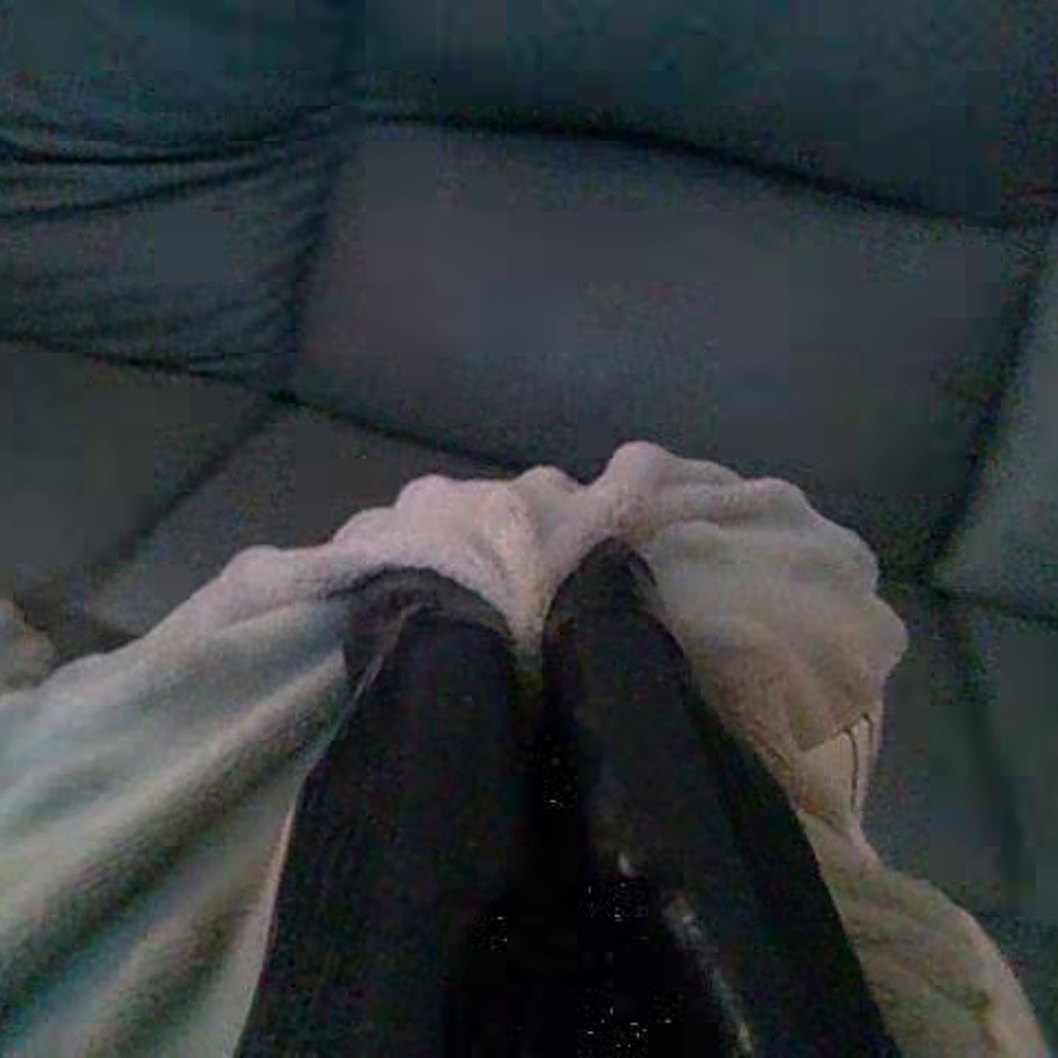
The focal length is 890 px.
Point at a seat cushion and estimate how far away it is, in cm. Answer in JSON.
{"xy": [532, 298], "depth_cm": 63.9}
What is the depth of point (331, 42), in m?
0.647
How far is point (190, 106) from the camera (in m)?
0.648
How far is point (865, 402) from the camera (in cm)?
60.5
